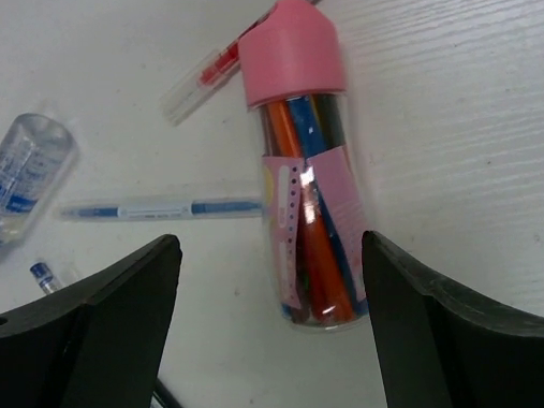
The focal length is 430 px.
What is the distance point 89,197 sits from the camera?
0.255 meters

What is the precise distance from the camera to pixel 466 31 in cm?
17.0

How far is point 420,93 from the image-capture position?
0.180 m

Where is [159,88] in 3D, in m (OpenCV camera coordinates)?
(-0.060, -0.062, 0.226)

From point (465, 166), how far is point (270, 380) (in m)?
0.148

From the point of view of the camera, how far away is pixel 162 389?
25.9 centimetres

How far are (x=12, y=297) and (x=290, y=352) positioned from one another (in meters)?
0.199

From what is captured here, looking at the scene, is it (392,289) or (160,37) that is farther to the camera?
(160,37)

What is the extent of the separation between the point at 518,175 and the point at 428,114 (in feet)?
0.147

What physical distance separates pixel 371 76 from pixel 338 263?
0.280ft

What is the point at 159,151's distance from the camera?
0.232 metres

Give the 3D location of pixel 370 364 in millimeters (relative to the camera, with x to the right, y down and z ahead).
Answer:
(49, 79, 209)

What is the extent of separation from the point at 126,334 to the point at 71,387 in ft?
0.080

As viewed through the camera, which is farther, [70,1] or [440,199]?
[70,1]

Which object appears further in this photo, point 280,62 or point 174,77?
point 174,77

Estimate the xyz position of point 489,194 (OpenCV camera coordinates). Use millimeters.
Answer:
(93, -4, 177)

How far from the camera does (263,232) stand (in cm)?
21.8

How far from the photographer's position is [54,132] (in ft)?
0.807

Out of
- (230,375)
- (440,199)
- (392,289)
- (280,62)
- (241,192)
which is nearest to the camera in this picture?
(392,289)

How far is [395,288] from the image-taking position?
0.103 m

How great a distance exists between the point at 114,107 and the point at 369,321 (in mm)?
178

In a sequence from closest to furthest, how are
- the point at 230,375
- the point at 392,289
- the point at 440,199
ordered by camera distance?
the point at 392,289, the point at 440,199, the point at 230,375

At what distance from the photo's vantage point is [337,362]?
0.708 ft
